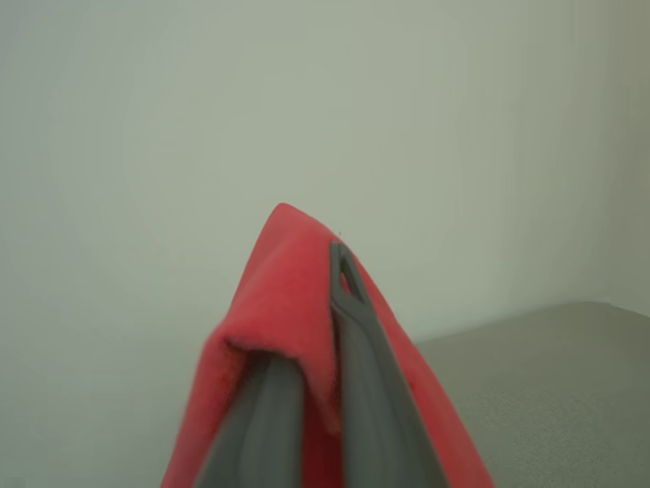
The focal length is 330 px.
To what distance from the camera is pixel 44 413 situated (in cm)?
38.6

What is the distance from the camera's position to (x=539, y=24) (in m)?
0.52

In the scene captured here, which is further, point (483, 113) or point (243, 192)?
point (483, 113)

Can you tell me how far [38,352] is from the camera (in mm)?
370

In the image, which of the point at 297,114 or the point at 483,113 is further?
the point at 483,113

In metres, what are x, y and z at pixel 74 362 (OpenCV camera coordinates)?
(-0.307, 0.147, 0.388)

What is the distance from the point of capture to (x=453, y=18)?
18.04 inches

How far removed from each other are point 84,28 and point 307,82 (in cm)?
23.8

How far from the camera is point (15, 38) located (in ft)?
0.94

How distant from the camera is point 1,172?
0.32 m

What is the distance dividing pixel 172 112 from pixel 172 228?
13.2cm

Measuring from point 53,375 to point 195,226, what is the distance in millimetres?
253

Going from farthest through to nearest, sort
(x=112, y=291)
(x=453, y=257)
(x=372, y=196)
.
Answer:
(x=453, y=257) > (x=372, y=196) > (x=112, y=291)

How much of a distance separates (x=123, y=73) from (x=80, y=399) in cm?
39.7

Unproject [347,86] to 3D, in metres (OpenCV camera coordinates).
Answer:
(0.030, -0.202, 0.425)

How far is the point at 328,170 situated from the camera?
1.457 feet

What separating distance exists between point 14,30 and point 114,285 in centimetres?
27.5

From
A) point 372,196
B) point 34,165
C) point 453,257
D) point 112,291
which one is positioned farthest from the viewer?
point 453,257

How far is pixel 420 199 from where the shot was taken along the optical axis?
518 mm

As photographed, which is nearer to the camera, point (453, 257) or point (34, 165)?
point (34, 165)

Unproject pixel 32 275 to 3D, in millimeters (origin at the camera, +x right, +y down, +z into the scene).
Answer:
(-329, 36, 352)

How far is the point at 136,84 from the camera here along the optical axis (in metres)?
0.34

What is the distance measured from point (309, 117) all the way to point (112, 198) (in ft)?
0.82
